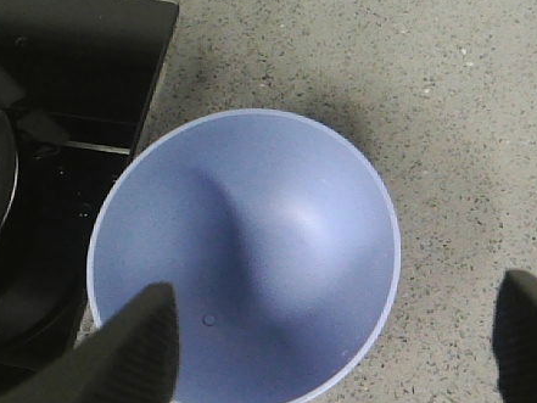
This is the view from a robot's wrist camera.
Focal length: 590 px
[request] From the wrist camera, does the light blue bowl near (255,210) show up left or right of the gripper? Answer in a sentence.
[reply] From the hand's current position, the light blue bowl near (255,210) is to the left.
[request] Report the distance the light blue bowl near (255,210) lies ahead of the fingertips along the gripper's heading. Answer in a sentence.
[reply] The light blue bowl near (255,210) lies ahead of the gripper tips, along the gripper axis, by 22.3cm.
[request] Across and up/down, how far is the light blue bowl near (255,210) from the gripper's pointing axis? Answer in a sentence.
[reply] The alignment correction needed for the light blue bowl near (255,210) in gripper coordinates is 4.8cm left and 8.2cm down.
